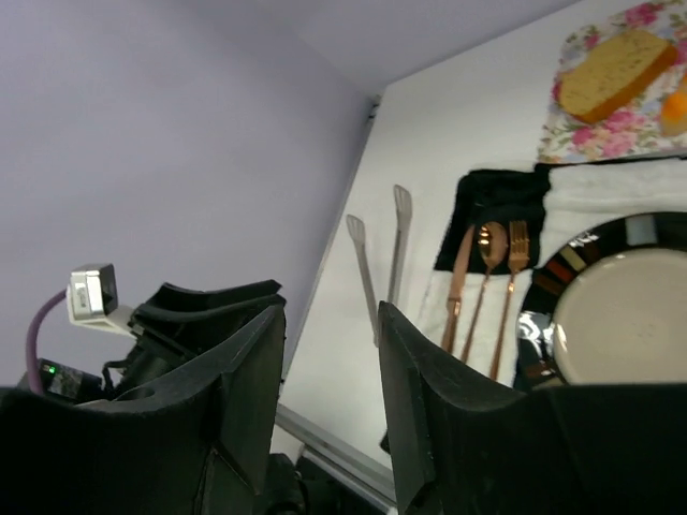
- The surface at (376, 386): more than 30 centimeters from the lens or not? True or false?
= True
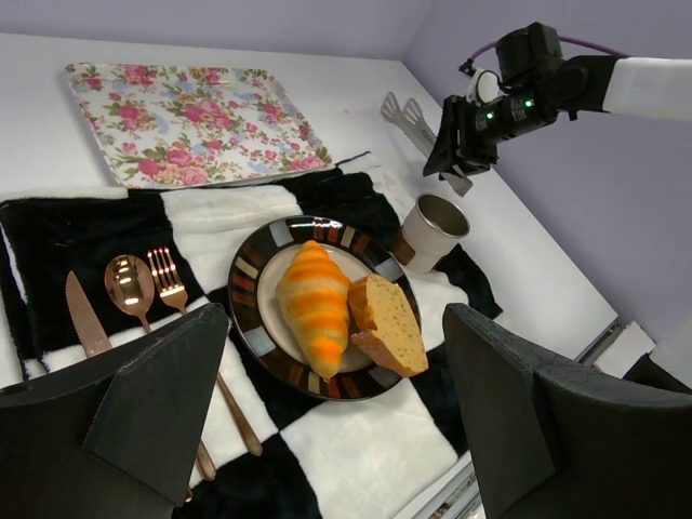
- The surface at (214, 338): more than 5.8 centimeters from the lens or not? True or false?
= True
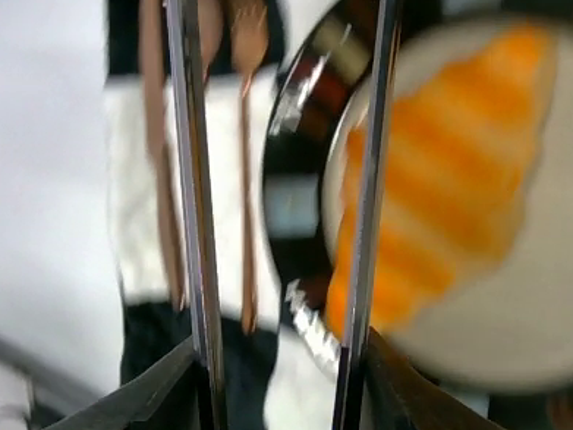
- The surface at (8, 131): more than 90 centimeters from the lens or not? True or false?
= False
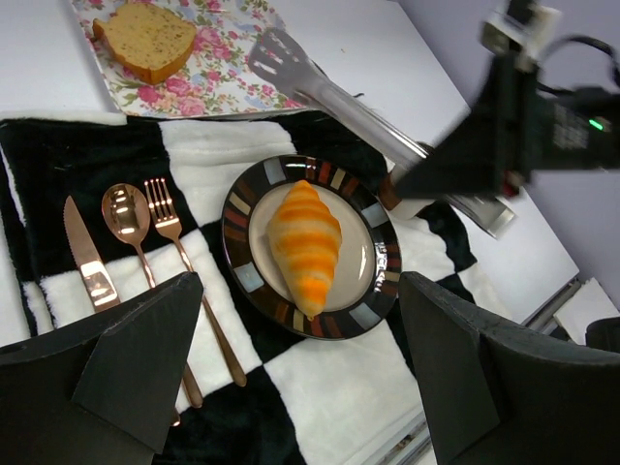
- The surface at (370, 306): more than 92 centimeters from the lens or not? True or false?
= False
